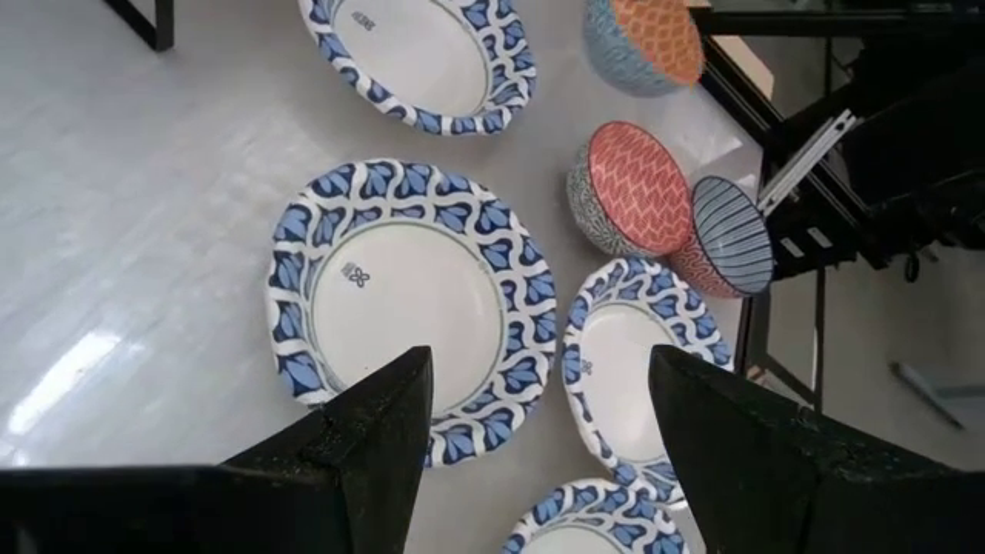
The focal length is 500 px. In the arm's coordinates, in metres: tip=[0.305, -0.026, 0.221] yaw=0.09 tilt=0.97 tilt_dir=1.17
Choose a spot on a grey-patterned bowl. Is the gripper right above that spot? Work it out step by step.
Grey-patterned bowl: at (596, 225)
Where the gripper would land: (293, 464)
Offset right in the picture ≈ 0.184 m
Offset up in the picture ≈ 0.185 m
Picture right, in the arm's axes = (cos(yaw), sin(yaw)) = (cos(0.09), sin(0.09)) = (0.996, 0.090)
Picture up, in the arm's axes = (-sin(yaw), cos(yaw)) = (-0.090, 0.996)
Move = offset right · picture right + offset up · picture up = 0.184 · (0.996, 0.090) + 0.185 · (-0.090, 0.996) = (0.167, 0.201) m
Target = tip + move = (0.305, -0.026) + (0.167, 0.201) = (0.472, 0.175) m
Length of the move = √(0.167² + 0.201²) = 0.261 m
Lined up (within 0.02 m)? 0.261 ≥ 0.02, so no
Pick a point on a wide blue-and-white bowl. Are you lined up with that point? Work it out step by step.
Wide blue-and-white bowl: at (497, 31)
Where the gripper would land: (293, 464)
Offset right in the picture ≈ 0.090 m
Offset up in the picture ≈ 0.345 m
Picture right, in the arm's axes = (cos(yaw), sin(yaw)) = (cos(0.09), sin(0.09)) = (0.996, 0.090)
Picture up, in the arm's axes = (-sin(yaw), cos(yaw)) = (-0.090, 0.996)
Move = offset right · picture right + offset up · picture up = 0.090 · (0.996, 0.090) + 0.345 · (-0.090, 0.996) = (0.059, 0.352) m
Target = tip + move = (0.305, -0.026) + (0.059, 0.352) = (0.364, 0.326) m
Length of the move = √(0.059² + 0.352²) = 0.357 m
Lined up (within 0.02 m)? 0.357 ≥ 0.02, so no
